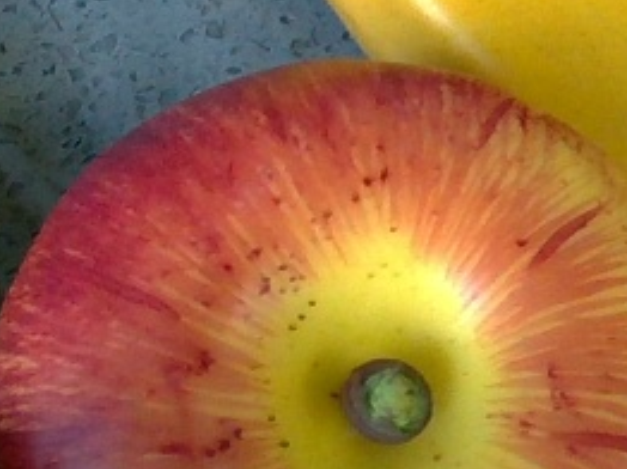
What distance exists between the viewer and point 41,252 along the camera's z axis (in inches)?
3.38

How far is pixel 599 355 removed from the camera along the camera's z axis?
0.079 m

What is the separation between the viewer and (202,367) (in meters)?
0.078

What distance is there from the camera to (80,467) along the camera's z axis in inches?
3.07

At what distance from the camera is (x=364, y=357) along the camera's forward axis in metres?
0.080

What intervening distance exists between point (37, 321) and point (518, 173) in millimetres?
44

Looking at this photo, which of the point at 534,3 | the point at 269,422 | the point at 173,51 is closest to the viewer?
the point at 269,422

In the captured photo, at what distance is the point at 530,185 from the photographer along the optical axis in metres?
0.082

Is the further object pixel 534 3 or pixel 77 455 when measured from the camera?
pixel 534 3

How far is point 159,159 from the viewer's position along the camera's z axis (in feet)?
0.273

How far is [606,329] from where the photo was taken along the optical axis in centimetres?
7.9

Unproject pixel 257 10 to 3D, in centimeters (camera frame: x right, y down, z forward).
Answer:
(-0.9, -3.7, 15.8)

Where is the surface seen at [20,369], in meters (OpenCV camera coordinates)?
(-0.026, 0.012, 0.083)

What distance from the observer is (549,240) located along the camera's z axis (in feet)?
0.266

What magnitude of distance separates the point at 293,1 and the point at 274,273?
8.9cm

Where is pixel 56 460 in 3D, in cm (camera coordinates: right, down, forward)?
(-2.1, 1.9, 7.9)

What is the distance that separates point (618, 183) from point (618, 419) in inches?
0.87

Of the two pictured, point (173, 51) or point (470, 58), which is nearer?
point (470, 58)

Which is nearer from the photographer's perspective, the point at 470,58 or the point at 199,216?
the point at 199,216

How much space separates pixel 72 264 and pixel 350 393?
2.6 centimetres

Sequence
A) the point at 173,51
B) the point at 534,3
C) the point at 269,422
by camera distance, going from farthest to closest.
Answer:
the point at 173,51, the point at 534,3, the point at 269,422

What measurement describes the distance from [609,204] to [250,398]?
35 millimetres
